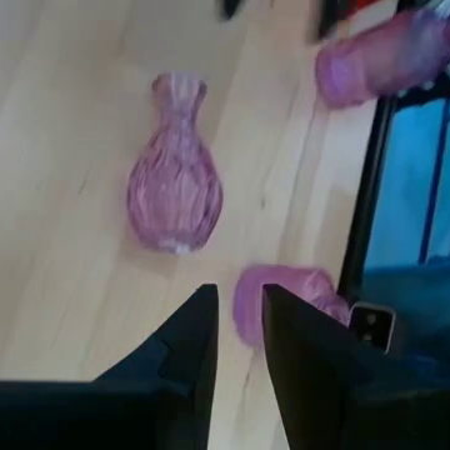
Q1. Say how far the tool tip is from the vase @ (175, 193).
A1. 0.146 metres

